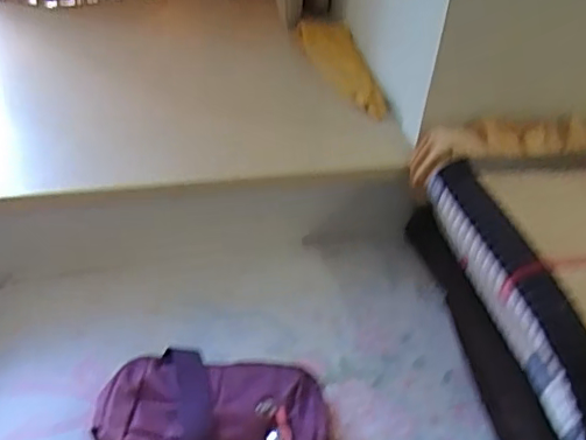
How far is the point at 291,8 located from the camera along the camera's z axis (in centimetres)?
123.3

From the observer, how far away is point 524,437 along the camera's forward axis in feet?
2.259

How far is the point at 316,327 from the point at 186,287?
8.08 inches

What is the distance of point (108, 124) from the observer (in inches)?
48.16

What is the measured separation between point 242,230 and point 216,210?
4.9 centimetres

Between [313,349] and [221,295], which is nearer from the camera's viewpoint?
[313,349]

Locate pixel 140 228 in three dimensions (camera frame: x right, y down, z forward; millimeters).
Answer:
(-200, 11, 876)

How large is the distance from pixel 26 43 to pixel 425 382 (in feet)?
3.025

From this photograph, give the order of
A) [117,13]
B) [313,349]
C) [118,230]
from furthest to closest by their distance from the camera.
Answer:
[117,13], [118,230], [313,349]

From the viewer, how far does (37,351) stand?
0.760 m

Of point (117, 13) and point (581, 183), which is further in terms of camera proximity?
point (117, 13)

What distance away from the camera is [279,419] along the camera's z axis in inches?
26.11

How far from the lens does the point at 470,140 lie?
0.853m

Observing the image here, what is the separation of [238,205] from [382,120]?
0.248 m

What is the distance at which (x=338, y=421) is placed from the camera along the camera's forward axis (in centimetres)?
70.9

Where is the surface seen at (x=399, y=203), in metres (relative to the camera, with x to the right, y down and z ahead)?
(0.148, -0.023, 0.917)

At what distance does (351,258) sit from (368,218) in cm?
6.2

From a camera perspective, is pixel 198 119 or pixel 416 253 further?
pixel 198 119

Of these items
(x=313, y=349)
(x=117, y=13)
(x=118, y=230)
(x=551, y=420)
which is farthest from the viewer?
(x=117, y=13)

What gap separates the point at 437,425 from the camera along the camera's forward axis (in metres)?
0.713

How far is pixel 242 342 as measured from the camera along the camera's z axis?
2.549 feet

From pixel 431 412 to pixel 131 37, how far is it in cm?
86.8

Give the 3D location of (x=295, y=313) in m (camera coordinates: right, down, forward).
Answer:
(0.003, 0.116, 0.817)
